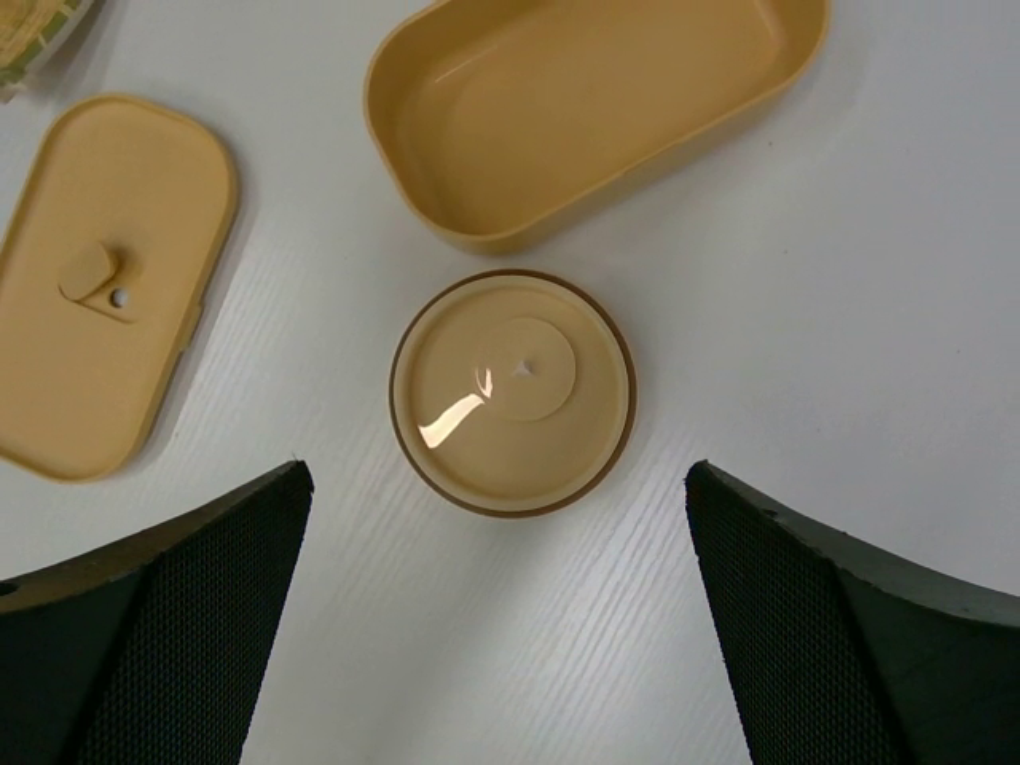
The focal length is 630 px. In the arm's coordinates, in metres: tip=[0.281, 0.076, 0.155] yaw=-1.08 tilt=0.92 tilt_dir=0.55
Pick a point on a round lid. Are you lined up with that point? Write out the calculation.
Round lid: at (513, 391)
Spot straight below the gripper: (520, 447)
Error right in the image ~ -0.003 m
Error up in the image ~ 0.024 m
Image right, in the arm's axes = (cos(yaw), sin(yaw)) = (cos(-1.08), sin(-1.08)) = (0.471, -0.882)
Image up, in the arm's axes = (-sin(yaw), cos(yaw)) = (0.882, 0.471)
Move = error right * image right + error up * image up = -0.003 * (0.471, -0.882) + 0.024 * (0.882, 0.471) = (0.020, 0.014) m
Goal = tip + move = (0.281, 0.076) + (0.020, 0.014) = (0.301, 0.090) m
Distance to move = sqrt(0.020**2 + 0.014**2) = 0.024 m
Lined up (within 0.02 m)? 0.024 >= 0.02, so no
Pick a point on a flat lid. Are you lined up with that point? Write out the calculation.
Flat lid: at (112, 271)
Spot straight below the gripper: (520, 447)
Error right in the image ~ -0.196 m
Error up in the image ~ 0.081 m
Image right, in the arm's axes = (cos(yaw), sin(yaw)) = (cos(-1.08), sin(-1.08)) = (0.471, -0.882)
Image up, in the arm's axes = (-sin(yaw), cos(yaw)) = (0.882, 0.471)
Move = error right * image right + error up * image up = -0.196 * (0.471, -0.882) + 0.081 * (0.882, 0.471) = (-0.021, 0.211) m
Goal = tip + move = (0.281, 0.076) + (-0.021, 0.211) = (0.260, 0.287) m
Distance to move = sqrt((-0.021)**2 + 0.211**2) = 0.212 m
Lined up (within 0.02 m)? 0.212 >= 0.02, so no
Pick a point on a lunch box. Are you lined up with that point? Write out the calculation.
Lunch box: at (590, 112)
Spot straight below the gripper: (520, 447)
Error right in the image ~ 0.031 m
Error up in the image ~ 0.155 m
Image right, in the arm's axes = (cos(yaw), sin(yaw)) = (cos(-1.08), sin(-1.08)) = (0.471, -0.882)
Image up, in the arm's axes = (-sin(yaw), cos(yaw)) = (0.882, 0.471)
Move = error right * image right + error up * image up = 0.031 * (0.471, -0.882) + 0.155 * (0.882, 0.471) = (0.151, 0.046) m
Goal = tip + move = (0.281, 0.076) + (0.151, 0.046) = (0.432, 0.122) m
Distance to move = sqrt(0.151**2 + 0.046**2) = 0.158 m
Lined up (within 0.02 m)? 0.158 >= 0.02, so no
